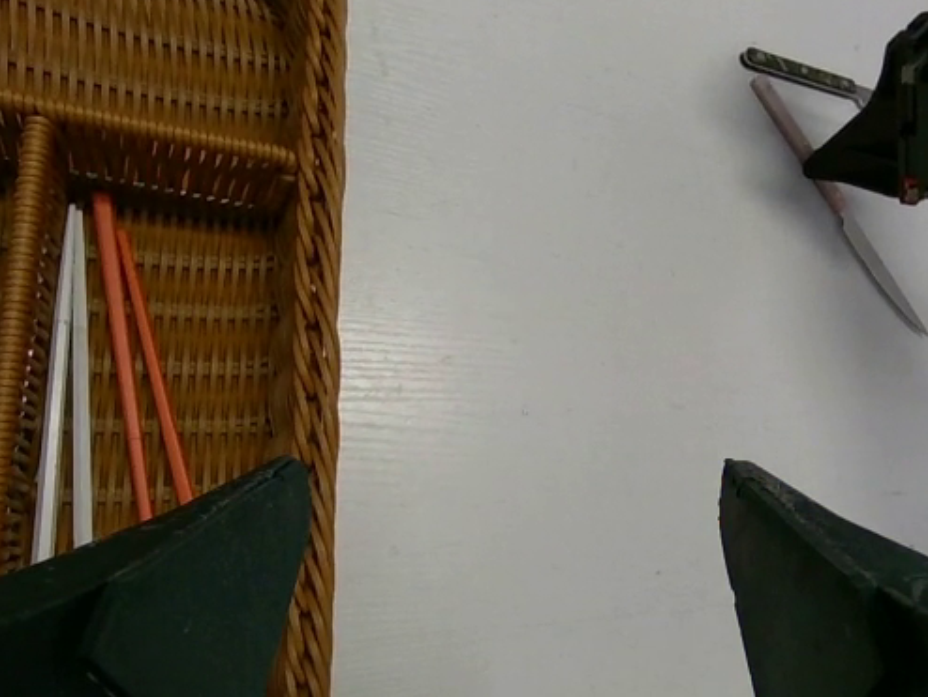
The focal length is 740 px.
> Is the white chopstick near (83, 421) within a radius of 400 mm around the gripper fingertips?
yes
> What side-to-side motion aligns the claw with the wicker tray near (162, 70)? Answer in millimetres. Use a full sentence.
With respect to the gripper tips, the lateral displacement of the wicker tray is 162 mm left.
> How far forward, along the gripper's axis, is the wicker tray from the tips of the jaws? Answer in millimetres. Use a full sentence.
In the pointing direction, the distance still to close between the jaws and the wicker tray is 231 mm.
